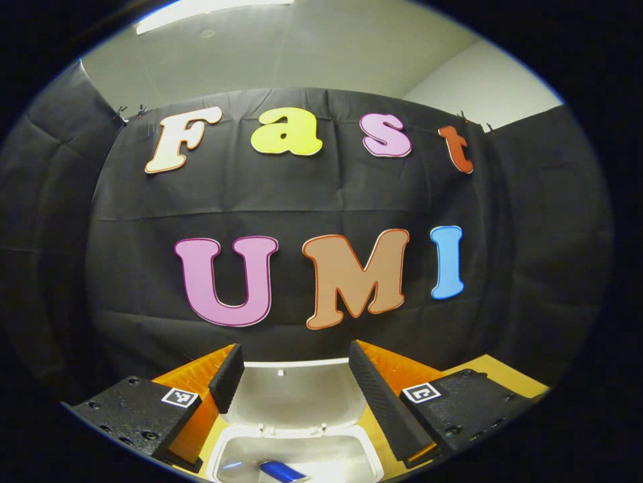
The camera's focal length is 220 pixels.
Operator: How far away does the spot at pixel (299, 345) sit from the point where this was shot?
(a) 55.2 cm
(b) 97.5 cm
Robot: a
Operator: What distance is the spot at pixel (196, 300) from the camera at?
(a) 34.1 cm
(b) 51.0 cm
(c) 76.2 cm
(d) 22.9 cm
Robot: b
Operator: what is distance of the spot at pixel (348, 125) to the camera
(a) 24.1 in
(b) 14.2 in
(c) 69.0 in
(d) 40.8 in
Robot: a
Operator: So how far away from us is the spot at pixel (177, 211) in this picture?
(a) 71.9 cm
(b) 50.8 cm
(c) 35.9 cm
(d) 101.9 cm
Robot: b
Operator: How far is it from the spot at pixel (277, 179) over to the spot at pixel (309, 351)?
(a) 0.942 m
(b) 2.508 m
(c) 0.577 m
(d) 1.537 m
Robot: c
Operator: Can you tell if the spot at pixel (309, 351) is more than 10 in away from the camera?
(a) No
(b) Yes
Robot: b
